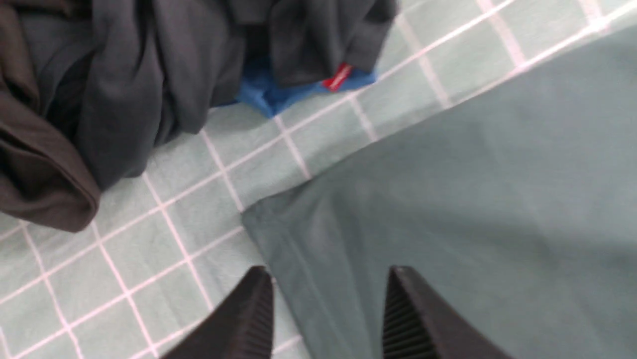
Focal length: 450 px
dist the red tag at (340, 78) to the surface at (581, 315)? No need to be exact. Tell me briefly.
My estimate is 20 cm.
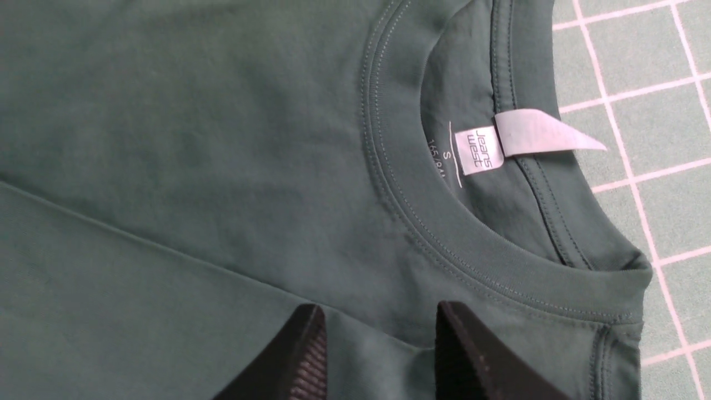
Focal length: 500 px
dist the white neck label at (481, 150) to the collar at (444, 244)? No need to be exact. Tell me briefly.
My estimate is 5 cm.
